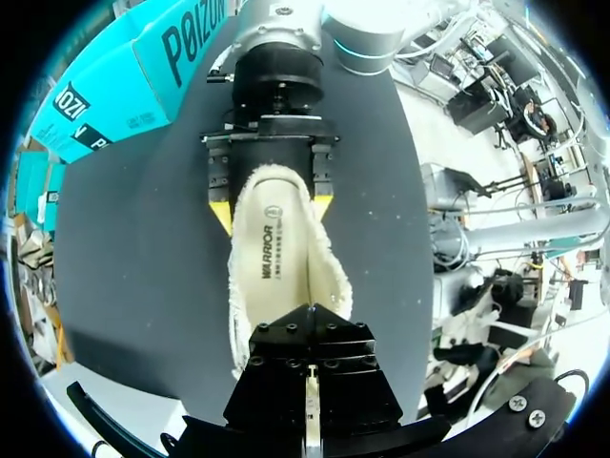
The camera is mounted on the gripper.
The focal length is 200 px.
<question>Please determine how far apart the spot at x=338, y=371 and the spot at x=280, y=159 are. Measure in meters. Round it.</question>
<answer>Around 0.23 m, point to point.</answer>
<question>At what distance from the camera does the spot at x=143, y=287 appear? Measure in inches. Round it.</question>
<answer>Around 7 in.</answer>
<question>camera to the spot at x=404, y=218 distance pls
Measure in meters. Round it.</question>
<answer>Approximately 0.27 m.</answer>
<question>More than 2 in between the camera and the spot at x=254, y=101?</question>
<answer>yes</answer>
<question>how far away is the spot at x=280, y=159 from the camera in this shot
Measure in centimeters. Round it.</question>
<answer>Approximately 23 cm.</answer>
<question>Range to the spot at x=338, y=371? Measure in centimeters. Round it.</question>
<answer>6 cm.</answer>
